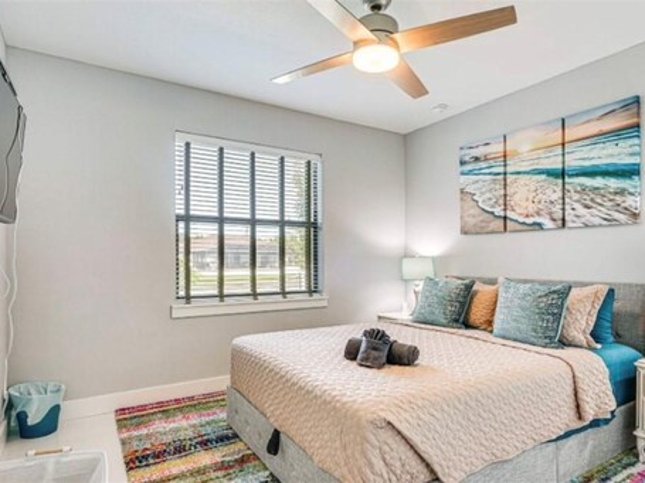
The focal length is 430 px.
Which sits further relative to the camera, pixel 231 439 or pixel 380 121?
pixel 380 121

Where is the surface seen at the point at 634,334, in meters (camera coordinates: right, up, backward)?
(2.05, -0.62, -2.69)

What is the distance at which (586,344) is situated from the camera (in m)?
2.55

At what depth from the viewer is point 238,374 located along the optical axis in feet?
9.13

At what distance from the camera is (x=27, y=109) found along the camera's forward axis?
10.5ft

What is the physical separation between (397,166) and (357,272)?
4.42 ft

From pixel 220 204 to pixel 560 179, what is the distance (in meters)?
2.88

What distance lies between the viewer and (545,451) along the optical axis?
2.04 metres

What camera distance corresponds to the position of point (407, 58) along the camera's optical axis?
121 inches

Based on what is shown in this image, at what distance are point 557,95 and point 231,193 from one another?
2.90 meters

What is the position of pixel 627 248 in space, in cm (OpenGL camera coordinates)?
(215, -5, -288)

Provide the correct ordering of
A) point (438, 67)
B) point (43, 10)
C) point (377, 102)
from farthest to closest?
point (377, 102) → point (438, 67) → point (43, 10)

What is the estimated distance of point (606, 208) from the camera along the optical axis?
299cm

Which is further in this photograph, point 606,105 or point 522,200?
point 522,200

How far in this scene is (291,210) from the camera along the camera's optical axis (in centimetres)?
432

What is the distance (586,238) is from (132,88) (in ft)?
12.3

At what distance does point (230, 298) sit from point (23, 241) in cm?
158

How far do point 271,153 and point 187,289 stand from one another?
4.86 ft

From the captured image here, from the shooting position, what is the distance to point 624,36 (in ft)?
8.83

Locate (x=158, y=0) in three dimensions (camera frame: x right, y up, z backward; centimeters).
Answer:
(-93, 137, -252)

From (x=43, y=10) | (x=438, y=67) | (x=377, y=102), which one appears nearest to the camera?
(x=43, y=10)

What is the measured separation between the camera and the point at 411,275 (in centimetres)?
454

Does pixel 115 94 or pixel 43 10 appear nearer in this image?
pixel 43 10
